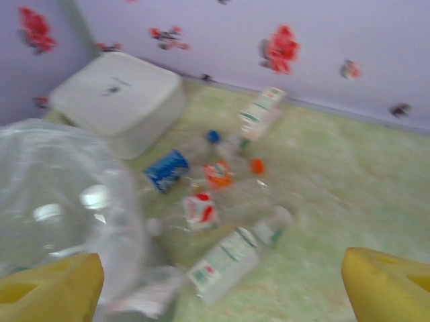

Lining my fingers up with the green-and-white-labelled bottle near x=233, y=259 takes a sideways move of 2.2 cm right.
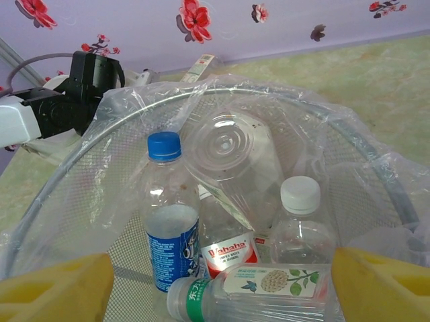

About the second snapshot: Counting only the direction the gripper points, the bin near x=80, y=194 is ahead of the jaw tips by 12.9 cm.
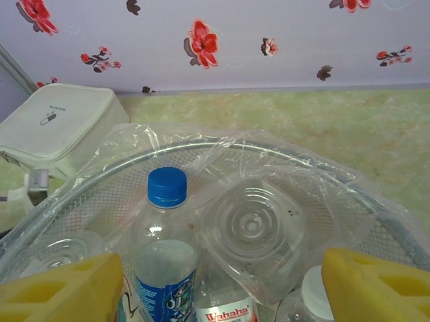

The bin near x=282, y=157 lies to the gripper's right.
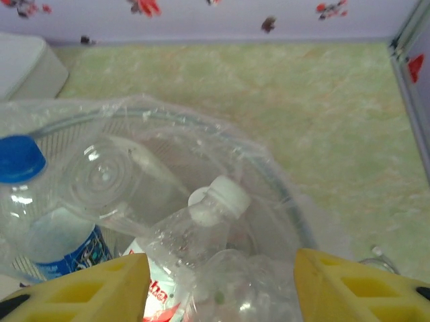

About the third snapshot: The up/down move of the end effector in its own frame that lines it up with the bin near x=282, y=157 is 0.1 cm up.
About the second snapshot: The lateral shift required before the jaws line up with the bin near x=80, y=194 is 12.3 cm left.
